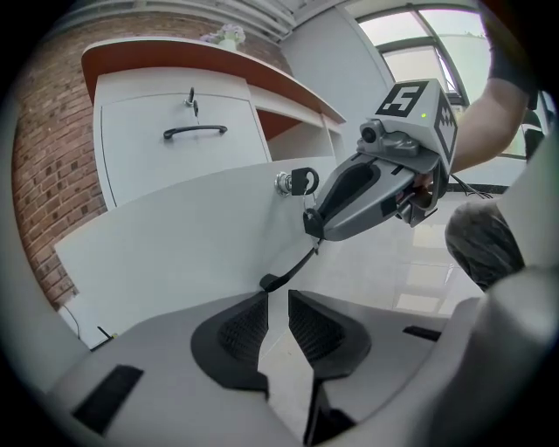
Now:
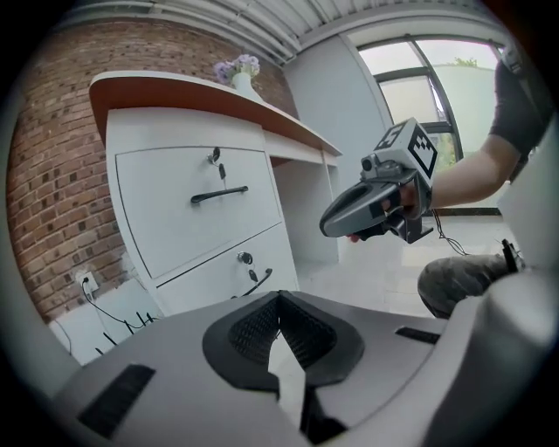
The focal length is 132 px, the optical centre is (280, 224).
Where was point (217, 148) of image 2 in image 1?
[192, 91]
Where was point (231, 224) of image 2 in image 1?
[208, 163]
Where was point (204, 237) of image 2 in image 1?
[176, 172]
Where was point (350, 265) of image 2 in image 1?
[358, 238]
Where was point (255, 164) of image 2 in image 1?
[237, 110]
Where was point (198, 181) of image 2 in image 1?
[174, 120]
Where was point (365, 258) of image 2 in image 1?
[374, 231]
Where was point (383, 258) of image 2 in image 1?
[394, 231]
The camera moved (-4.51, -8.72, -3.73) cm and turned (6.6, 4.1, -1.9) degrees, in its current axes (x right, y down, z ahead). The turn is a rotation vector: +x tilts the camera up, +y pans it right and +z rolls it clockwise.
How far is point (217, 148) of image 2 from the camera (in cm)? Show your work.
In image 1: (192, 91)
Lens distortion: too large to triangulate
Estimated depth ≈ 19.0 cm
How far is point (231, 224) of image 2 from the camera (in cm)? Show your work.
In image 1: (208, 163)
Lens distortion: too large to triangulate
Estimated depth ≈ 24.0 cm
